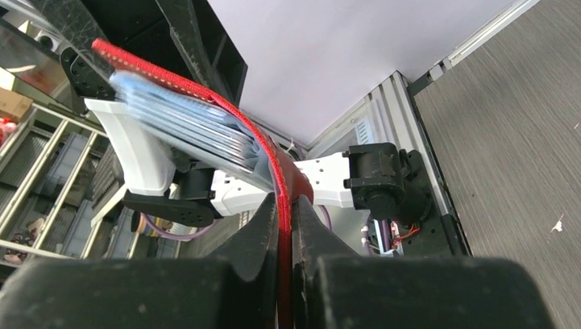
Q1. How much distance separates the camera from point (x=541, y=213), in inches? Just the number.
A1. 15.4

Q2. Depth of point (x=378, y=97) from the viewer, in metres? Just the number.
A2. 0.723

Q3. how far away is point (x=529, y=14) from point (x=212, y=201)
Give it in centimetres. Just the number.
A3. 53.9

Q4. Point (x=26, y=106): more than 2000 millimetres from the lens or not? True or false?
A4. True.

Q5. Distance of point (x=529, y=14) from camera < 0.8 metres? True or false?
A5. True.

